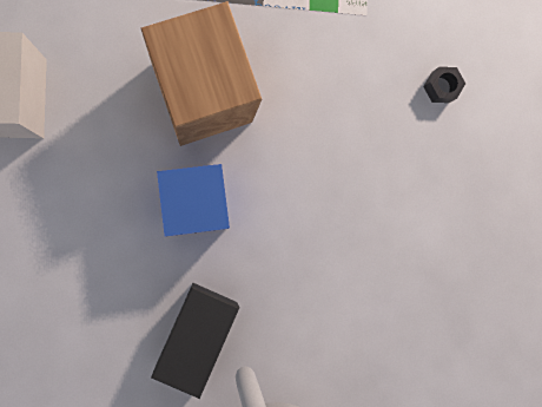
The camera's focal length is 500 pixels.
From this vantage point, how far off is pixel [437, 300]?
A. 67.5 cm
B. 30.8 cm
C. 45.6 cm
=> B
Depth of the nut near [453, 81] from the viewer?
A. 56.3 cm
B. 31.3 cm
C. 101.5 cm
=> B
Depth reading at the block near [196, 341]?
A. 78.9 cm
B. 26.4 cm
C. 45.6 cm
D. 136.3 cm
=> B
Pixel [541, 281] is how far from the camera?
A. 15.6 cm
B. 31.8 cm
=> B
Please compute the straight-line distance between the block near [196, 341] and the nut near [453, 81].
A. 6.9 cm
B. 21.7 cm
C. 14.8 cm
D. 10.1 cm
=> B
